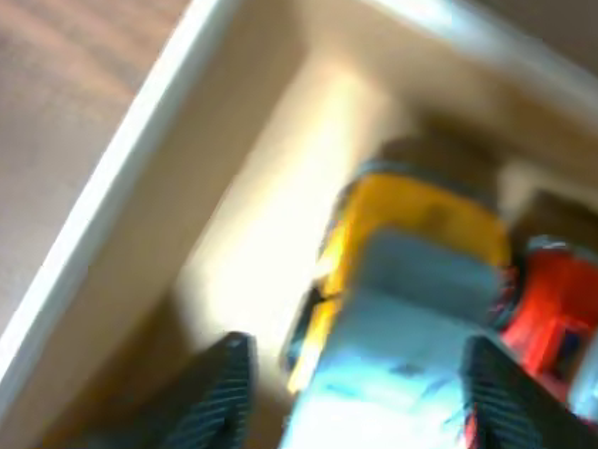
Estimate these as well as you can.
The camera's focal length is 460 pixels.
Centering the tool tip on the red toy car seen at (588, 318) calls for a sideways translation of 7 centimeters right.
In the gripper's forward direction, the gap from the tips to the red toy car seen at (588, 318) measures 4 centimeters.
